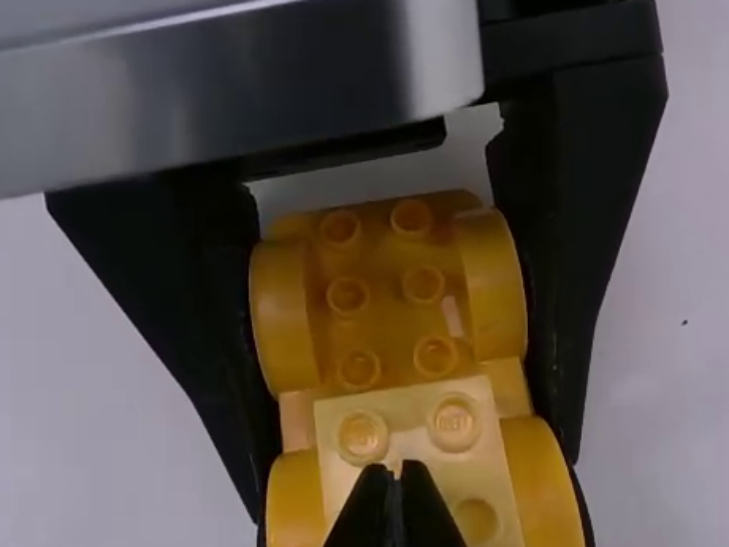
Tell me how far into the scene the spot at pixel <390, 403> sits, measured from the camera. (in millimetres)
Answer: It's 103 millimetres away.
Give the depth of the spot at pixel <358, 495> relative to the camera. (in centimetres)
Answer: Roughly 8.1 centimetres.
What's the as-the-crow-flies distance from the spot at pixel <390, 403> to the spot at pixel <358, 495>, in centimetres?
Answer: Best guess: 2.4 centimetres.
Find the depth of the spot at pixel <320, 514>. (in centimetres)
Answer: It's about 10.0 centimetres away.
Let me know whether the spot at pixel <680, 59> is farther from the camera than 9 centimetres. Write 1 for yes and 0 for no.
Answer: 1
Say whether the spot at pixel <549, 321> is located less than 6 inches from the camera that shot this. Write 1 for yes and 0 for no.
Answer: 1
